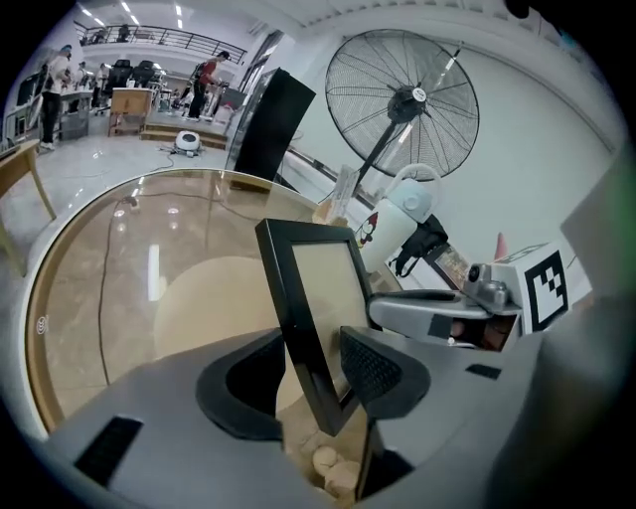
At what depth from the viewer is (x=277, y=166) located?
129.4 cm

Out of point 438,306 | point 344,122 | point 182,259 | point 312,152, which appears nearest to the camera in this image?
point 438,306

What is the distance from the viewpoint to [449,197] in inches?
35.19

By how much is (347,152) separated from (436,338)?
6.052 ft

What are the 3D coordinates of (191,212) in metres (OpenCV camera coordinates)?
(-0.306, -0.104, 0.300)

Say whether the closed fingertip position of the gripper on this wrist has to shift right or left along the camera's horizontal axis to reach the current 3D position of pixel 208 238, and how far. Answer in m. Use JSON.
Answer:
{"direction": "left", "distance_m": 0.309}

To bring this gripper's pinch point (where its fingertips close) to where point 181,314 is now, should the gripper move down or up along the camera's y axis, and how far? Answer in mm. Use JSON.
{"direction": "down", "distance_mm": 87}

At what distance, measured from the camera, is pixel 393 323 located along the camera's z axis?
0.125m

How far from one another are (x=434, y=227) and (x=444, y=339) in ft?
3.509

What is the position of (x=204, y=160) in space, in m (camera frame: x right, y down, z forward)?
(-1.348, -1.136, 1.391)

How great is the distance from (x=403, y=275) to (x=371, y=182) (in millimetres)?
983

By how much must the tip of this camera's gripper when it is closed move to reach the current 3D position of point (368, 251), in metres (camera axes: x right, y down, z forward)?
(0.087, -0.059, 0.154)

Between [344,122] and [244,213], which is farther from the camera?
[344,122]

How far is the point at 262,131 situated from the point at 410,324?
1.435m

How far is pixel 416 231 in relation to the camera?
3.024 feet

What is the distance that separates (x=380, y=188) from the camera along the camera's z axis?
135.1 cm

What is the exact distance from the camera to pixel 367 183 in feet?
4.711

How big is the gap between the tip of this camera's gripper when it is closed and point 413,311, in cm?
7.7

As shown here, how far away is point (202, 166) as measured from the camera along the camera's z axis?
1.261 meters

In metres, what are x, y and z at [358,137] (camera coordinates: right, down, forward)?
(0.199, -0.547, 0.585)

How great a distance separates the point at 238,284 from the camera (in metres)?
0.402

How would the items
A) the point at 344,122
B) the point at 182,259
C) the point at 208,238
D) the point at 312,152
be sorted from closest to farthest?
the point at 182,259 < the point at 208,238 < the point at 344,122 < the point at 312,152

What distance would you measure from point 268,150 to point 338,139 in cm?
89.1

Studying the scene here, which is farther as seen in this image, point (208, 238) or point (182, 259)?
point (208, 238)

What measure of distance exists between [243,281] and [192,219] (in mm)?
225

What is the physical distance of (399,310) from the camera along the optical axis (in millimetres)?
121

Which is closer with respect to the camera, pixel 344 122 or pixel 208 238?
pixel 208 238
